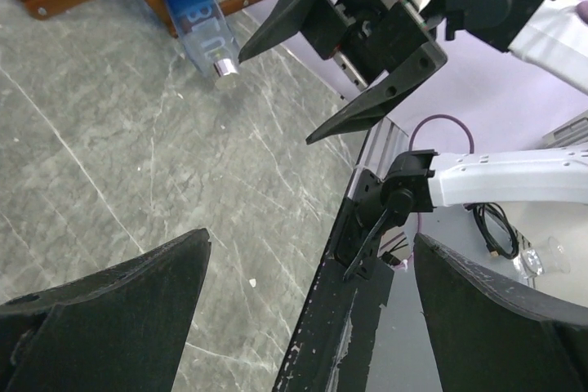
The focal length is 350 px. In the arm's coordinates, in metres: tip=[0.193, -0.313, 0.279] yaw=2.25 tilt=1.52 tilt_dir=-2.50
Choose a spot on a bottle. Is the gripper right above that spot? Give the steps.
Bottle: pixel (209, 41)
Spot straight below the gripper: (155, 349)
Offset right in the picture ≈ -0.052 m, ignoring height (the point only appears right of the landing spot because of the viewpoint)
Offset up in the picture ≈ 0.322 m
Picture right, in the arm's axes = (cos(yaw), sin(yaw)) = (cos(2.25), sin(2.25)) = (-0.628, 0.778)
Picture up, in the arm's axes = (-sin(yaw), cos(yaw)) = (-0.778, -0.628)
Move = offset right × picture right + offset up × picture up = -0.052 × (-0.628, 0.778) + 0.322 × (-0.778, -0.628) = (-0.218, -0.243) m
Target = tip + move = (0.193, -0.313) + (-0.218, -0.243) = (-0.025, -0.556) m
Distance to move = √((-0.218)² + (-0.243)²) = 0.326 m
Lined up (within 0.02 m)? 0.326 ≥ 0.02, so no
